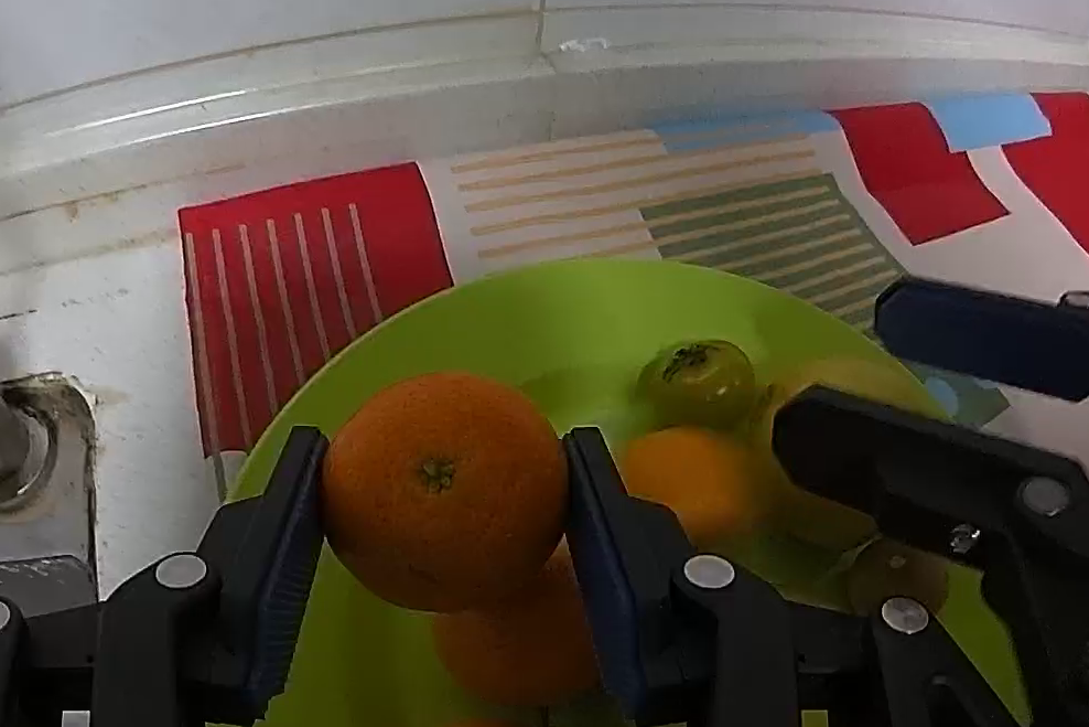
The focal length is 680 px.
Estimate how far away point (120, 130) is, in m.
0.214
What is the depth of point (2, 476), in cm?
17.5
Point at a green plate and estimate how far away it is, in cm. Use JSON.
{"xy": [571, 331], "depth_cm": 19.6}
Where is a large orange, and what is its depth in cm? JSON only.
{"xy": [449, 476], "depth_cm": 9.5}
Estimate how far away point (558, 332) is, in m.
0.195
